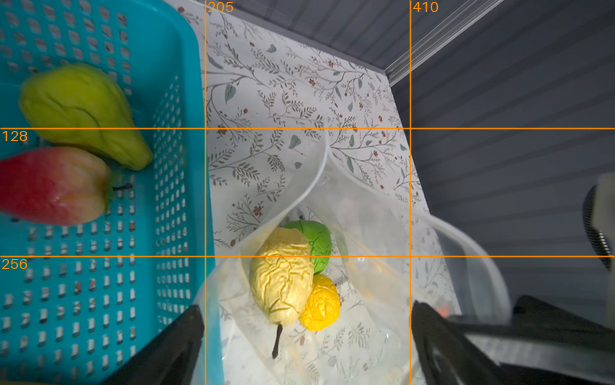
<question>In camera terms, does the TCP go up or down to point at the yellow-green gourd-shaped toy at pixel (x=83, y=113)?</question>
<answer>Up</answer>
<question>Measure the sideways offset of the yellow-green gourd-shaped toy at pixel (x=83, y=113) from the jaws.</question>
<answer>Left: 0.170 m</answer>
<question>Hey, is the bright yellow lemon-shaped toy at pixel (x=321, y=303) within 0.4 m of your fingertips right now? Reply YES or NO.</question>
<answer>YES</answer>
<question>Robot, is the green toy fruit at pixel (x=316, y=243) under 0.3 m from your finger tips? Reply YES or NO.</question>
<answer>YES</answer>
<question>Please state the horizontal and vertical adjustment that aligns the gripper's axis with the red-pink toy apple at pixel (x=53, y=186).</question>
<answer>Left: 0.182 m / up: 0.022 m</answer>
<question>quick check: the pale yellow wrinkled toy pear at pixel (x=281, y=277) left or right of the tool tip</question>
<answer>Left</answer>
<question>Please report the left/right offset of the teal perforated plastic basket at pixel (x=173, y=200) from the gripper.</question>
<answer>Left: 0.115 m</answer>
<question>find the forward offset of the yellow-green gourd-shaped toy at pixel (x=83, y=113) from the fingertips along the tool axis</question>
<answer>Around 0.114 m</answer>
